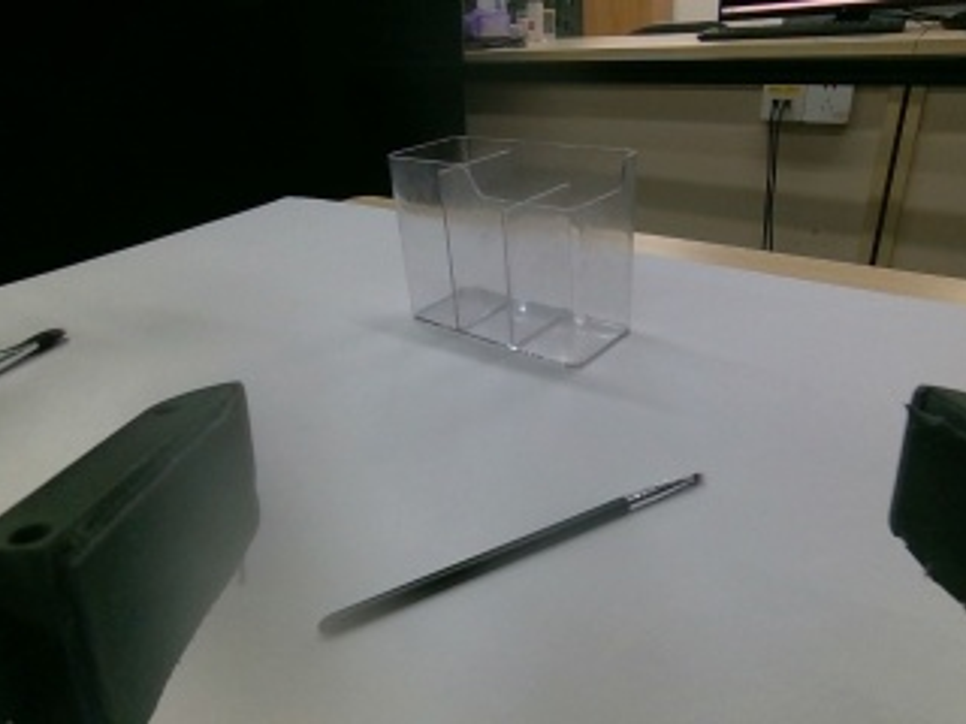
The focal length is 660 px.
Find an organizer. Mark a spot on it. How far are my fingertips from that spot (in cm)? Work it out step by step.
Where the fingertips would meet: at (563, 399), depth ≈ 11.2 cm
Organizer: at (514, 206), depth ≈ 31.7 cm
Ahead = object depth - fingertip depth = 31.7 - 11.2 = 20.5 cm
Right of the fingertips ≈ -0.7 cm
Down from the fingertips ≈ -8.1 cm
Distance = √(ahead² + right² + down²) = √(20.5² + (-0.7)² + (-8.1)²) = 22.1 cm
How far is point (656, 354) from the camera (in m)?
0.348
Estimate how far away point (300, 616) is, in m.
0.211
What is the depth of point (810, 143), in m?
1.380
